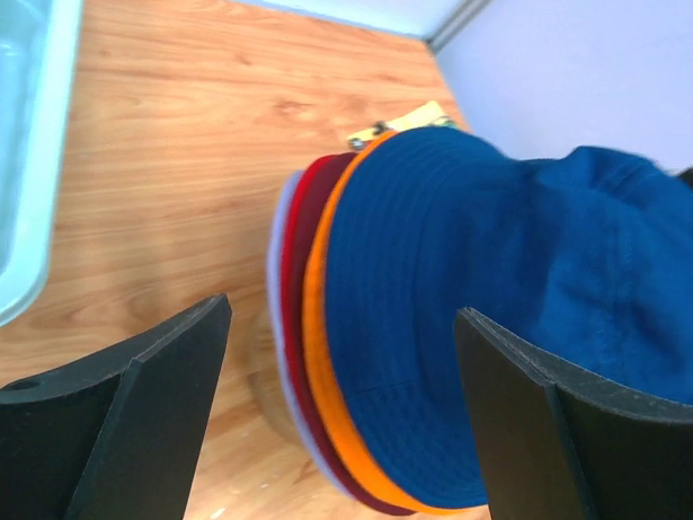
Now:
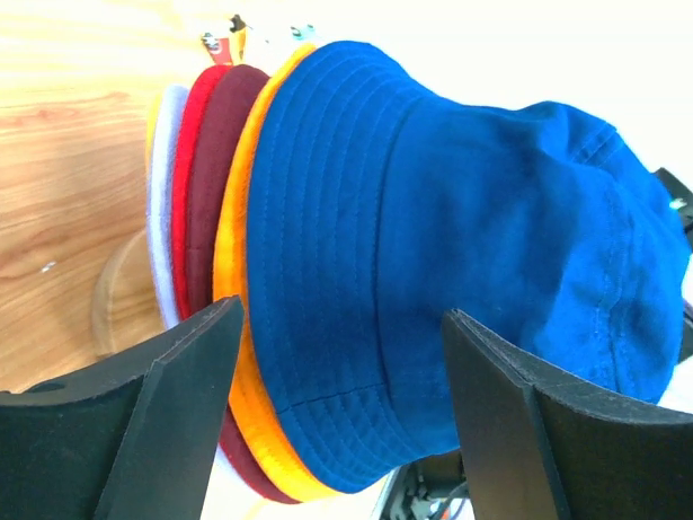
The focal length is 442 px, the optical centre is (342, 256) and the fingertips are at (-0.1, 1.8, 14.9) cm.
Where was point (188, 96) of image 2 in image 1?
[303, 174]
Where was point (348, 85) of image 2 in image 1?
[414, 155]
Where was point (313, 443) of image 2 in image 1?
[375, 433]
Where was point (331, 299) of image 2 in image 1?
[382, 307]
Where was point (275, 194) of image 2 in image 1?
[347, 232]
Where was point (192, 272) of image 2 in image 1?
[292, 289]
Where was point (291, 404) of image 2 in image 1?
[354, 391]
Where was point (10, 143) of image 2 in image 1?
[210, 223]
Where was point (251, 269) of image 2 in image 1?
[328, 286]
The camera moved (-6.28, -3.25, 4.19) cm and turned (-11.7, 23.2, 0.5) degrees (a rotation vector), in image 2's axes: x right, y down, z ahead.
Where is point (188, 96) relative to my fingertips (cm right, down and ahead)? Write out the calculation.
Match in image 1: (303, 174)
Lens distortion: small
Without the rotation = (303, 174) rotated by (11.7, -23.2, -0.5) degrees = (92, 57)
Shift in x = 92 - 188 = -96 px
Pixels from centre = 92 - 342 = -250 px
Depth = (focal length · move right - pixels from centre · move ahead) / shift = (442 · (-6.28) - (-250) · 4.19) / (-96) = (-2775.76 - (-1047.5)) / (-96) = -1728.26 / (-96) = 18.0 cm
Right of the camera = (x - centre x) · depth / focal length = (188 - 342) · 18.0 / 442 = -6.3 cm
Down from the camera = (y - centre y) · depth / focal length = (96 - 256) · 18.0 / 442 = -6.5 cm
Offset = (right, down, depth) - fingertips = (-6.3, -6.5, 18.0) - (-0.1, 1.8, 14.9) = (-6.2, -8.3, 3.1) cm
Between the fingers? no
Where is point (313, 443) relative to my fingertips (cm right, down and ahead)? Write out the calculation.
Match in image 1: (375, 433)
Lens distortion: small
Without the rotation = (375, 433) rotated by (11.7, -23.2, -0.5) degrees = (194, 341)
Shift in x = 194 - 313 = -119 px
Pixels from centre = 194 - 342 = -148 px
Depth = (focal length · move right - pixels from centre · move ahead) / shift = (442 · (-6.28) - (-148) · 4.19) / (-119) = (-2775.76 - (-620.12)) / (-119) = -2155.64 / (-119) = 18.1 cm
Right of the camera = (x - centre x) · depth / focal length = (313 - 342) · 18.1 / 442 = -1.2 cm
Down from the camera = (y - centre y) · depth / focal length = (443 - 256) · 18.1 / 442 = 7.7 cm
Offset = (right, down, depth) - fingertips = (-1.2, 7.7, 18.1) - (-0.1, 1.8, 14.9) = (-1.1, 5.9, 3.2) cm
Between the fingers? no
